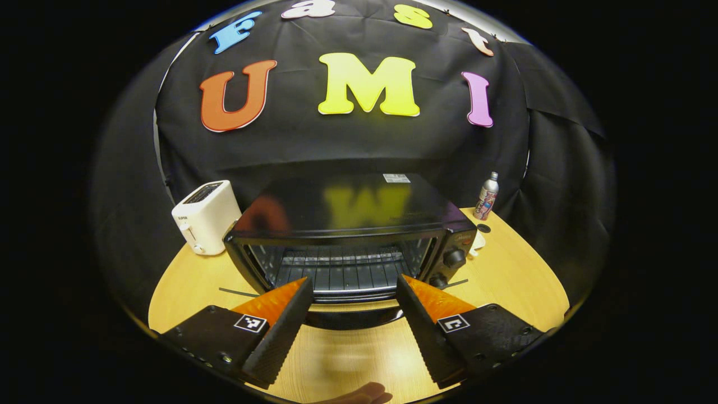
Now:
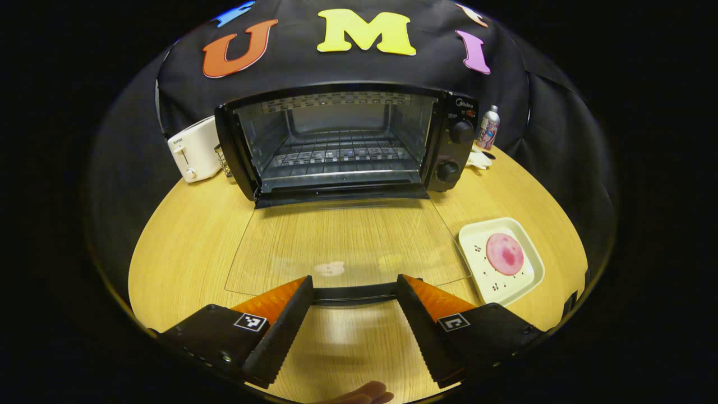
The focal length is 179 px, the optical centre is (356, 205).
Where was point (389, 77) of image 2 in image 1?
[390, 147]
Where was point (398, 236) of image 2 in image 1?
[391, 334]
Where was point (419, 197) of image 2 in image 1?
hidden
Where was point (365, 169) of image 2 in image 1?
[366, 278]
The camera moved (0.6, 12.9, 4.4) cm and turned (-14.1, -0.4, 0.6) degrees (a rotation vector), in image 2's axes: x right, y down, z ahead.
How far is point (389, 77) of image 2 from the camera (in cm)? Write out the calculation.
Same point in image 1: (390, 147)
Lens distortion: too large to triangulate
Depth by eye ≈ 42.2 cm
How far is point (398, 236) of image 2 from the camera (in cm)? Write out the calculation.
Same point in image 1: (391, 334)
Lens distortion: too large to triangulate
Depth by eye ≈ 21.8 cm
